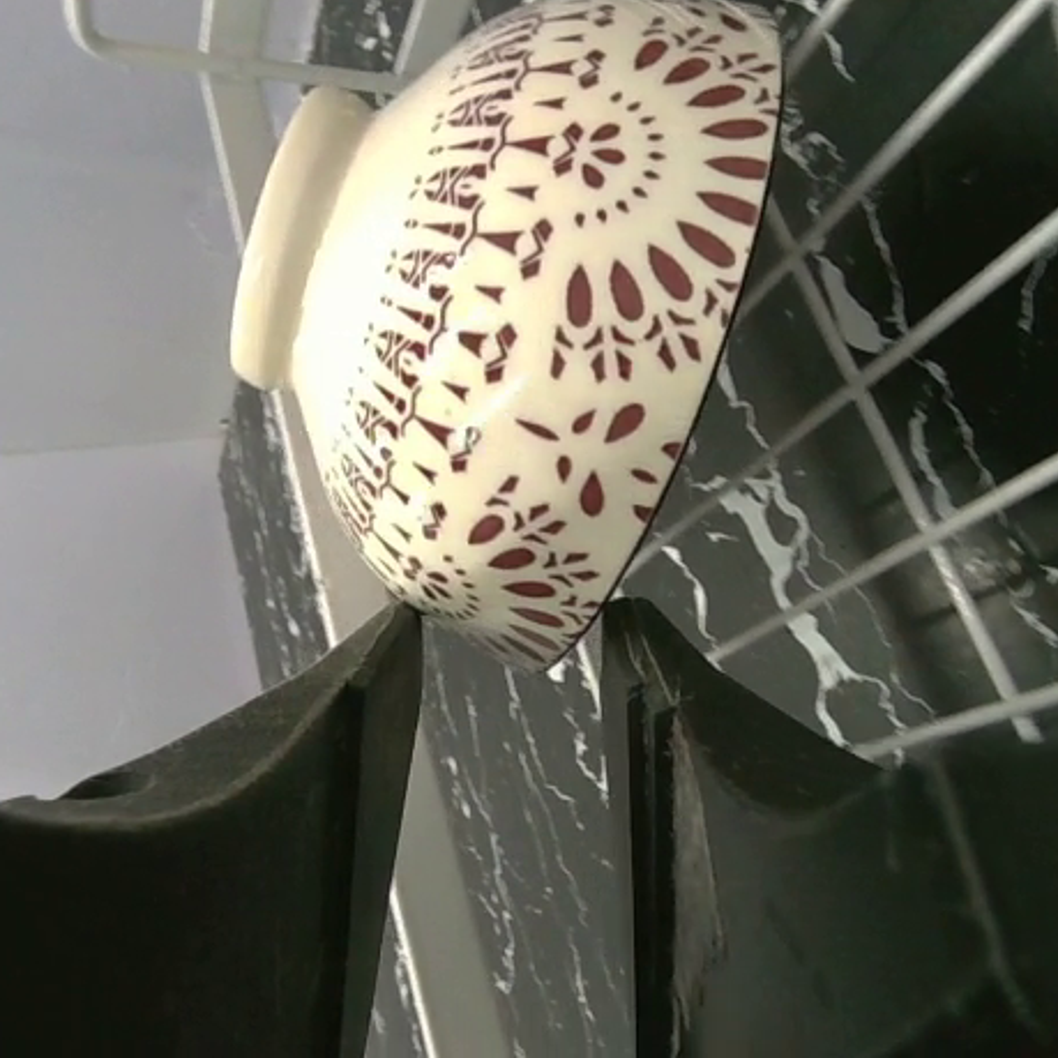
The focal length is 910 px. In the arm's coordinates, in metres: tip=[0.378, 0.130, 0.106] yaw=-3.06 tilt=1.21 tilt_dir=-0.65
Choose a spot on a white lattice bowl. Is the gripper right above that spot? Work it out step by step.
White lattice bowl: at (496, 263)
Where the gripper would land: (900, 552)
Gap right in the picture ≈ 0.032 m, ignoring height (the point only appears left of the landing spot because of the viewpoint)
Gap up in the picture ≈ 0.054 m
Picture right, in the arm's axes = (cos(yaw), sin(yaw)) = (cos(-3.06), sin(-3.06)) = (-0.997, -0.082)
Picture up, in the arm's axes = (-sin(yaw), cos(yaw)) = (0.082, -0.997)
Move = gap right × picture right + gap up × picture up = 0.032 × (-0.997, -0.082) + 0.054 × (0.082, -0.997) = (-0.027, -0.056) m
New position = tip + move = (0.378, 0.130) + (-0.027, -0.056) = (0.351, 0.074) m
Length of the move = √((-0.027)² + (-0.056)²) = 0.062 m
Lined up (within 0.02 m)? 0.062 ≥ 0.02, so no
